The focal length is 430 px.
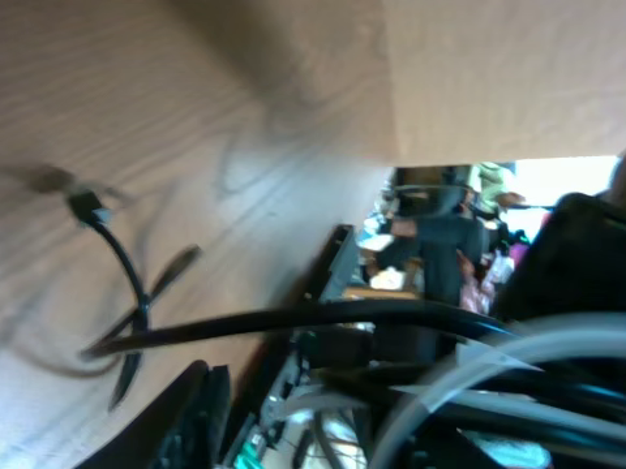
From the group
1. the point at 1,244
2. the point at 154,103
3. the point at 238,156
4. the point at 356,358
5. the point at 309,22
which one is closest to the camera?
the point at 1,244

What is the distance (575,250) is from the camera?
0.119m

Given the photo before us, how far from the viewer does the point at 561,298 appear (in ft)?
0.400

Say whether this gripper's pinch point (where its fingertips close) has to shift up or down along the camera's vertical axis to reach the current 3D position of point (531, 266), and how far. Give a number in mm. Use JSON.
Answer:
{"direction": "up", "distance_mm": 24}

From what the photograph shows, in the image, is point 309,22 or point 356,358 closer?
point 356,358

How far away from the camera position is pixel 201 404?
79mm

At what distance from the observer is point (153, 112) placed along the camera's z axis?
273 mm

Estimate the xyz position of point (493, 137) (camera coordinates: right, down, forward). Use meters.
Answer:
(0.344, -0.186, 0.825)

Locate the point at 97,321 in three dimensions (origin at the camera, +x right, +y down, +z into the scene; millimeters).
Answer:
(-127, 51, 241)

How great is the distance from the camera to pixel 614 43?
2.236ft

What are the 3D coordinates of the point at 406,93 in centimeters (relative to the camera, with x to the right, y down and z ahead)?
(17.9, -27.4, 82.8)

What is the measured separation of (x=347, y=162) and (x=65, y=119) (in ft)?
1.462

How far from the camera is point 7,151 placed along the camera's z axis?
19.1 centimetres

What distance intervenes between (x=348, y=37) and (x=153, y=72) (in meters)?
0.404

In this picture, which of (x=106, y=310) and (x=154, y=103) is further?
(x=154, y=103)

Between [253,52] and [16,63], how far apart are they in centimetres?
22.3

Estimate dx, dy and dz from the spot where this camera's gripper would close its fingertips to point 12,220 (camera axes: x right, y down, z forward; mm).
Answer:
(-138, -40, 100)

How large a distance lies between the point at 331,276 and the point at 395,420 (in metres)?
0.444

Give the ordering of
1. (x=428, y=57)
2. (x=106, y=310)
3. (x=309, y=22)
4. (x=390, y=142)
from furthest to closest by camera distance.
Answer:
(x=390, y=142)
(x=428, y=57)
(x=309, y=22)
(x=106, y=310)

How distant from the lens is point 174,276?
0.299 meters

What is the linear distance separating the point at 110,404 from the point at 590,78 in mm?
832

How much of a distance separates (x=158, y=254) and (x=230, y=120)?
0.133 metres

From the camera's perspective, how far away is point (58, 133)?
213mm

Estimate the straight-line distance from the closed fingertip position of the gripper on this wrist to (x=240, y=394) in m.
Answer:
0.317

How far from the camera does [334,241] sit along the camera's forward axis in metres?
0.572

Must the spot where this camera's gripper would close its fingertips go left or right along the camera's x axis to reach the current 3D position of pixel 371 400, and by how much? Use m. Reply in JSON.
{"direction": "right", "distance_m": 0.018}

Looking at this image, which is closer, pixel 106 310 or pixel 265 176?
pixel 106 310
